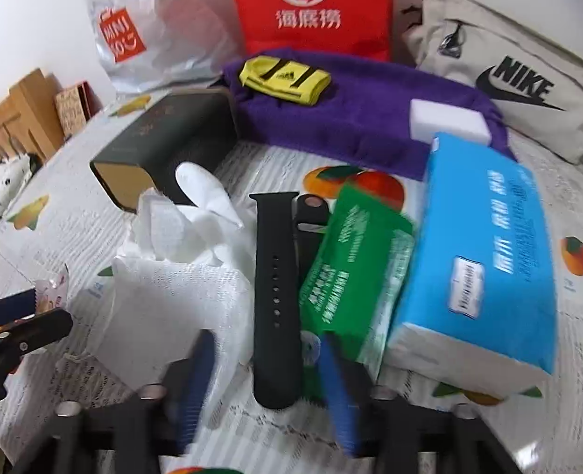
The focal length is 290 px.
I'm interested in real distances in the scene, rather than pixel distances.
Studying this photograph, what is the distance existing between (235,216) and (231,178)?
0.097m

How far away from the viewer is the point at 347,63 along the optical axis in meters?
0.352

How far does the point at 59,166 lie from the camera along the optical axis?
317 mm

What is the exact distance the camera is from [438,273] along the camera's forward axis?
11.3cm

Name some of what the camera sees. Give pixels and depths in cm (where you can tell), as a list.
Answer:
- Nike pouch (509, 73)
- mesh bag (168, 307)
- blue tissue pack (481, 255): 11.4 cm
- black watch strap (276, 293): 13.0 cm
- purple towel (360, 106): 30.5 cm
- green tissue pack (355, 283): 14.2 cm

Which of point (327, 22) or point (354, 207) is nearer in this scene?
point (354, 207)

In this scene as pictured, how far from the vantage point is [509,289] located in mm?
101

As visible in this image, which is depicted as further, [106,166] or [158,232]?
[106,166]

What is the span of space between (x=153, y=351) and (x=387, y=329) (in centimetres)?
13.5

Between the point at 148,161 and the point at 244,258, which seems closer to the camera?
the point at 244,258

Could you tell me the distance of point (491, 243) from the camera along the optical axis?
0.117 metres

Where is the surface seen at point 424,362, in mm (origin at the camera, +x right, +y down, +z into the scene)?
(67, 60, 121)

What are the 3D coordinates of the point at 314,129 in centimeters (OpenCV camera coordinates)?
(2.1, -9.4, 23.8)

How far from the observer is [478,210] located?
0.130 metres

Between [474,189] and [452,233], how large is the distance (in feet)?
0.134

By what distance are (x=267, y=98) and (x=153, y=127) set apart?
0.535ft

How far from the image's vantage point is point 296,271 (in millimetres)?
142

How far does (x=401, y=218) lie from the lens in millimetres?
174
